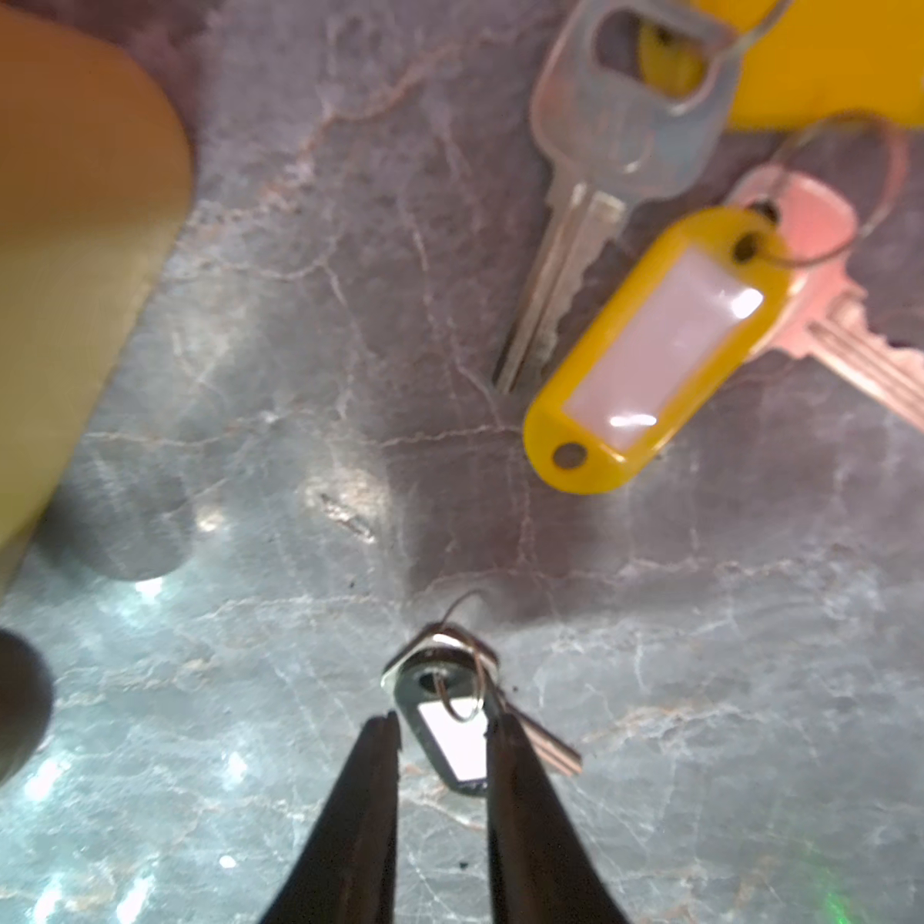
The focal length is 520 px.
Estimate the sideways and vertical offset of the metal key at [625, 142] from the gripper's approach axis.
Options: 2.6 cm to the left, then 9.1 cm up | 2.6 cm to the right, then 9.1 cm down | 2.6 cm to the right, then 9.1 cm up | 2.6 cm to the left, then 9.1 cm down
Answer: 2.6 cm to the right, then 9.1 cm up
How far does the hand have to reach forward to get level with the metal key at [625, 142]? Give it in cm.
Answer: 1.9 cm
